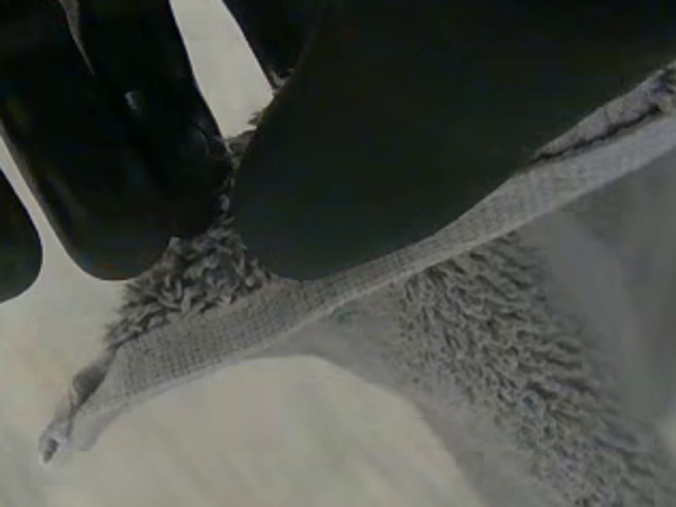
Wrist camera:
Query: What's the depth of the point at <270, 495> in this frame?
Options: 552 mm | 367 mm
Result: 552 mm
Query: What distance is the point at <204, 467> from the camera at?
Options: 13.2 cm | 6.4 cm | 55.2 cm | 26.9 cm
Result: 55.2 cm
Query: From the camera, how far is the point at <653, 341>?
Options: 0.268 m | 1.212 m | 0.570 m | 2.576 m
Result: 0.570 m
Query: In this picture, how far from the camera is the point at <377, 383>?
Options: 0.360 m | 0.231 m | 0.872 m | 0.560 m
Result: 0.560 m
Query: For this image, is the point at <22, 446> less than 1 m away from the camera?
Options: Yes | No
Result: Yes
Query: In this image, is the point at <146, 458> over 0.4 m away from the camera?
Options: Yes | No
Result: Yes
